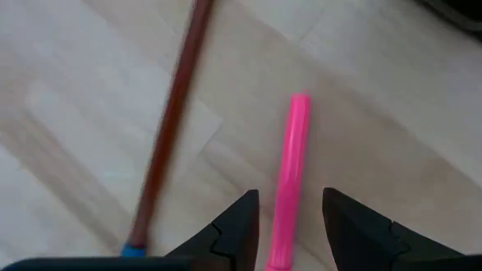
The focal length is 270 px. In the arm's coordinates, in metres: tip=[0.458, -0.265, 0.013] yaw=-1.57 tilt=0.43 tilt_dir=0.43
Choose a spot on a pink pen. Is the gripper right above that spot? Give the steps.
Pink pen: at (286, 172)
Spot straight below the gripper: (292, 192)
Gap right in the picture ≈ -0.002 m
Gap up in the picture ≈ 0.009 m
Picture right, in the arm's axes = (cos(yaw), sin(yaw)) = (cos(-1.57), sin(-1.57)) = (0.001, -1.000)
Picture up, in the arm's axes = (-sin(yaw), cos(yaw)) = (1.000, 0.001)
Move = gap right · picture right + gap up · picture up = -0.002 · (0.001, -1.000) + 0.009 · (1.000, 0.001) = (0.009, 0.002) m
Goal = tip + move = (0.458, -0.265) + (0.009, 0.002) = (0.467, -0.263) m
Distance to move = √(0.009² + 0.002²) = 0.009 m
Lined up (within 0.02 m)? 0.009 < 0.02, so yes
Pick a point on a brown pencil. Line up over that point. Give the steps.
Brown pencil: at (168, 130)
Spot straight below the gripper: (292, 192)
Gap right in the picture ≈ -0.067 m
Gap up in the picture ≈ 0.031 m
Picture right, in the arm's axes = (cos(yaw), sin(yaw)) = (cos(-1.57), sin(-1.57)) = (0.001, -1.000)
Picture up, in the arm's axes = (-sin(yaw), cos(yaw)) = (1.000, 0.001)
Move = gap right · picture right + gap up · picture up = -0.067 · (0.001, -1.000) + 0.031 · (1.000, 0.001) = (0.031, 0.067) m
Goal = tip + move = (0.458, -0.265) + (0.031, 0.067) = (0.489, -0.198) m
Distance to move = √(0.031² + 0.067²) = 0.074 m
Lined up already (within 0.02 m)? 0.074 ≥ 0.02, so no
